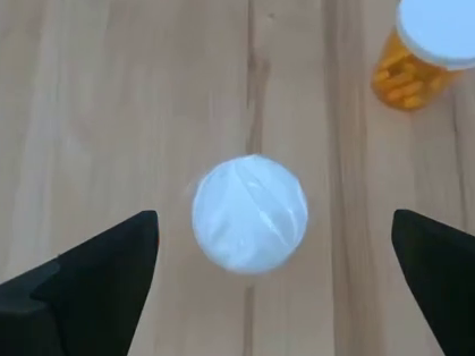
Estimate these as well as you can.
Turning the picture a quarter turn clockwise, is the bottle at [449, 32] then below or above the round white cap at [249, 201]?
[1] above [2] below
2
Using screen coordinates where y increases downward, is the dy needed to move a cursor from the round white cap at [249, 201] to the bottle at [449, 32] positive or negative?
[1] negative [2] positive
1
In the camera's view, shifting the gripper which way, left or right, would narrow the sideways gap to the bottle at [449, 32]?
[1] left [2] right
2
